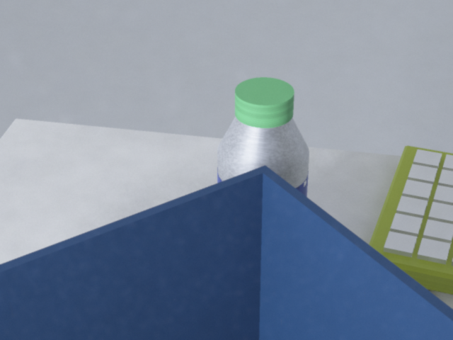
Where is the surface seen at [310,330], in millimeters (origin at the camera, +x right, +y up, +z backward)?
(37, -70, -403)

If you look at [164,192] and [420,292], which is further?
[164,192]

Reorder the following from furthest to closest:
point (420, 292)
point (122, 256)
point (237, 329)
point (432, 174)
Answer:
point (432, 174) → point (237, 329) → point (122, 256) → point (420, 292)

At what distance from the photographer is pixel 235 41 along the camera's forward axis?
239.4cm

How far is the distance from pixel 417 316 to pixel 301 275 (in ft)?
0.236

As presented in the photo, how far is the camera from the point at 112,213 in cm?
57.5

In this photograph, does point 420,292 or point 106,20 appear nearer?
point 420,292

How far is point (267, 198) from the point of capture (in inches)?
15.70

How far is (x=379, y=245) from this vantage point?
1.721 ft

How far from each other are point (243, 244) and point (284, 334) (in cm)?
4.9

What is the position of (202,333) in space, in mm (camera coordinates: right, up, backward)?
(-11, -75, -421)

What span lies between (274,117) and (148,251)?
113mm

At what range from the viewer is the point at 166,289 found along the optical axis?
0.394 meters

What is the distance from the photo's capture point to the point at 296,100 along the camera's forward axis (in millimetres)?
2125

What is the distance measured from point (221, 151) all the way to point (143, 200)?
125 millimetres

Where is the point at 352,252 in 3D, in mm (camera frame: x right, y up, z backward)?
(49, -32, -356)

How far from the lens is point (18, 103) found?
6.954 ft

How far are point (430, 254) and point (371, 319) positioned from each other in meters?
0.164

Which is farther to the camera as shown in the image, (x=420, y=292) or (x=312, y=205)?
(x=312, y=205)

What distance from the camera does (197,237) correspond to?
0.390 metres

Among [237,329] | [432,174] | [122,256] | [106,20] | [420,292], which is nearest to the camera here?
[420,292]

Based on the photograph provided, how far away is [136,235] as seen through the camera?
370 millimetres

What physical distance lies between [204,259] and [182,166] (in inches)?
8.91
